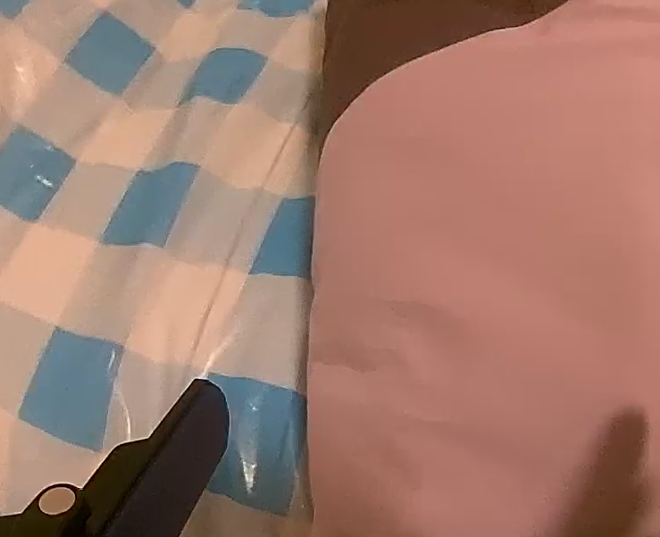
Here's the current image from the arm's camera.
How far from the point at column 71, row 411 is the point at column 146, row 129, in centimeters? roughly 19.5 cm
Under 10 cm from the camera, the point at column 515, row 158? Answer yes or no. no
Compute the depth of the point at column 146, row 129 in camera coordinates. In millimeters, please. roughly 359 mm
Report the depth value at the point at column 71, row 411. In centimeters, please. roughly 25.6 cm
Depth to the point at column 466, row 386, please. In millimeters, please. roughly 149 mm
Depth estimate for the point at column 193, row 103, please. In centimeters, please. roughly 36.2 cm
